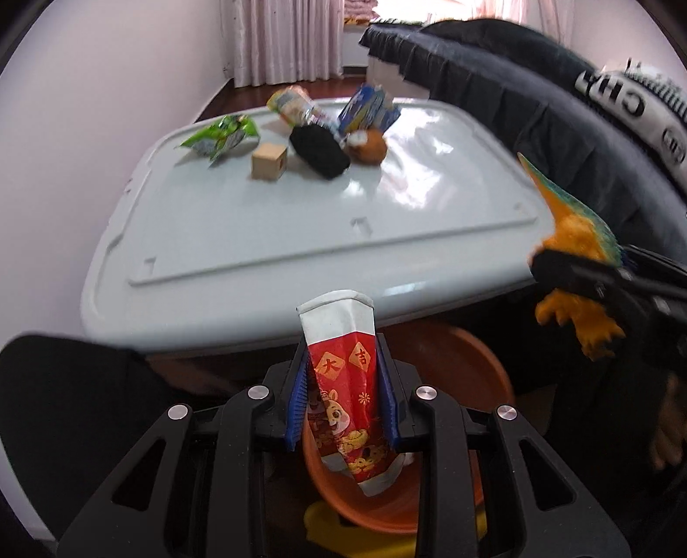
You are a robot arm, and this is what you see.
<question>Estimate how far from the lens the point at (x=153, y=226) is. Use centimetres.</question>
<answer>roughly 26.0 centimetres</answer>
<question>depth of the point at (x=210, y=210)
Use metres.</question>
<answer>roughly 0.273 metres</answer>
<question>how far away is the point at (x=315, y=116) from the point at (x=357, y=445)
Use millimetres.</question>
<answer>roughly 384 millimetres</answer>
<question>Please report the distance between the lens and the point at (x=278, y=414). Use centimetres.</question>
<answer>roughly 7.2 centimetres</answer>
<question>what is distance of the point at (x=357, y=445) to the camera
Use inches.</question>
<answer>roughly 3.2 inches</answer>
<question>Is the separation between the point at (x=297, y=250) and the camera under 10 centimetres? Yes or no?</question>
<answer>no</answer>
